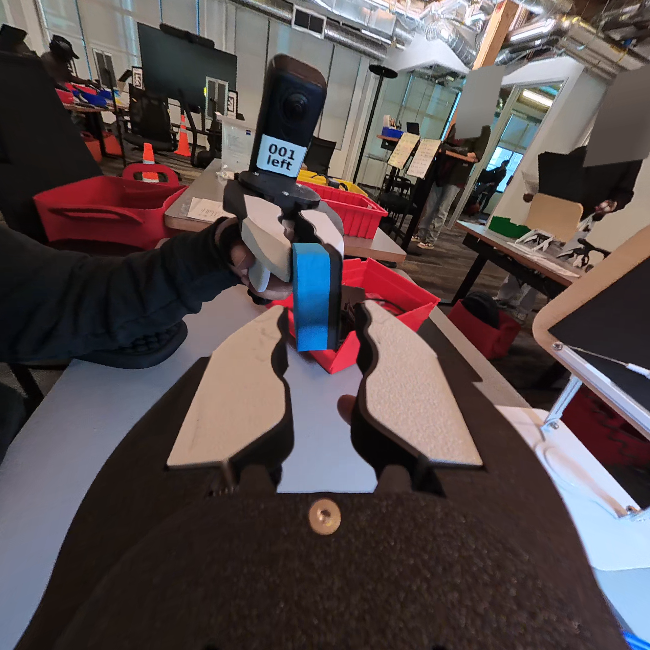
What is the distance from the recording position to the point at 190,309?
1.159 ft

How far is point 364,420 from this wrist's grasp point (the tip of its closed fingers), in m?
0.081

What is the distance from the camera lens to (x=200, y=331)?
479 mm

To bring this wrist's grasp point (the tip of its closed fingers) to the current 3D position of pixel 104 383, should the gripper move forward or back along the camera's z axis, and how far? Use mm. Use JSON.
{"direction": "forward", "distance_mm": 213}

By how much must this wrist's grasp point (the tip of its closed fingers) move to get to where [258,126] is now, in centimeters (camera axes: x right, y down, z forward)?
(-5.3, -15.3, 7.8)

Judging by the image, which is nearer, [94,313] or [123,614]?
[123,614]

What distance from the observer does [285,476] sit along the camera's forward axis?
1.037 ft

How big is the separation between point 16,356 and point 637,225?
5.336 meters

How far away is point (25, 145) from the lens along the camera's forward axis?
0.749 m

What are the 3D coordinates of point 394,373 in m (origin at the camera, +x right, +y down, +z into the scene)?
(0.022, 0.015, 0.086)

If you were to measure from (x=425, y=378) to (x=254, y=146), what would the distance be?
24.6cm

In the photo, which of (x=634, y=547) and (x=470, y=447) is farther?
(x=634, y=547)

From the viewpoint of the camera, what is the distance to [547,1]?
2.867m

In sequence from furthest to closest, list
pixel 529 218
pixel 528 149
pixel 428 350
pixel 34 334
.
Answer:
1. pixel 528 149
2. pixel 529 218
3. pixel 34 334
4. pixel 428 350

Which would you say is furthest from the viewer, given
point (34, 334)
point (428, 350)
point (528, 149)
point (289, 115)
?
point (528, 149)

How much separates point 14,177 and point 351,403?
1.023 meters

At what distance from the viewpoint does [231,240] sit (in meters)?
0.218

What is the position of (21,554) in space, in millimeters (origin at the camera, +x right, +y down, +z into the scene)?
(-245, 186, 220)

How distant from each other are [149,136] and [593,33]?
534.8 cm

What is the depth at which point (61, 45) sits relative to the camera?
3.403 metres

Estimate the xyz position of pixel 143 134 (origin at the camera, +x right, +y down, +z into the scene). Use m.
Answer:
(-2.467, -2.591, 3.711)

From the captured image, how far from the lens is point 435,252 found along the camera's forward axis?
4091 millimetres

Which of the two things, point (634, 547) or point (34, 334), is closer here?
point (34, 334)

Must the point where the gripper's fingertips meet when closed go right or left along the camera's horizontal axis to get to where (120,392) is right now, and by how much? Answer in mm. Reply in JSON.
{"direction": "left", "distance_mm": 264}

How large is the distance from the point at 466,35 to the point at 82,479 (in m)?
6.340

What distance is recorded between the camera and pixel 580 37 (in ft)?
9.548

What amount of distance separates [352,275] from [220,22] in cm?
686.1
